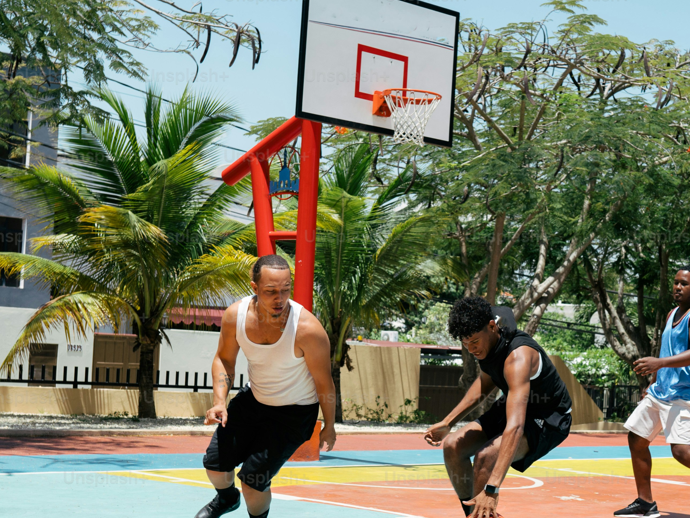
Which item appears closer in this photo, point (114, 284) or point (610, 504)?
point (610, 504)

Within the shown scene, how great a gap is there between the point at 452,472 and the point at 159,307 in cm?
1525

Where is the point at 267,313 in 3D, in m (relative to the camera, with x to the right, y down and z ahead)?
(-0.41, 0.29, 7.15)

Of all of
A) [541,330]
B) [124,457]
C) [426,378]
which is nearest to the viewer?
[124,457]

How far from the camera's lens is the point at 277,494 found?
36.5 ft

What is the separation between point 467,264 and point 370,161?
4403 millimetres

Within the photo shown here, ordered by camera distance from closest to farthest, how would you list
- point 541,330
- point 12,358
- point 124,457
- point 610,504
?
point 610,504 < point 124,457 < point 12,358 < point 541,330

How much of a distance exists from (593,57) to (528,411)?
19.1 m

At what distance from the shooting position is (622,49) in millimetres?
25423

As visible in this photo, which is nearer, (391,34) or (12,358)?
(391,34)

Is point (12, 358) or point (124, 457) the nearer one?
point (124, 457)

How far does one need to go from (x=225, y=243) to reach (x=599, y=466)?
29.9ft

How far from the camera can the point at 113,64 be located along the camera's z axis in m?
20.1

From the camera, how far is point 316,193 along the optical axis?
14.8 meters

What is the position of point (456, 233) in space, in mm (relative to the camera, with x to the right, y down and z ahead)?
(2252, -515, 26452)

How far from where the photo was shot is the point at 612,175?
23.5 meters

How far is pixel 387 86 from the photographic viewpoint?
49.9 ft

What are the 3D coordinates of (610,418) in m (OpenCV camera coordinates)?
(6.02, 3.61, 29.12)

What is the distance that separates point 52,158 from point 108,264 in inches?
793

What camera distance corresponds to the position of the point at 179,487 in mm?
11656

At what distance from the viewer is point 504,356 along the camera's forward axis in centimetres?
722

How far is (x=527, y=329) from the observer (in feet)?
94.2

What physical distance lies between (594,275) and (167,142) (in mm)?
10817
